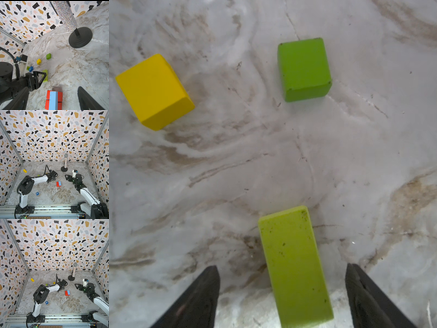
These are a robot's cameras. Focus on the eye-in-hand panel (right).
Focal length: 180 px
<question>Tell me the width of the green cube at (303, 70) in the real world. I need it in centimeters.</question>
<answer>I'd estimate 3.1 cm.</answer>
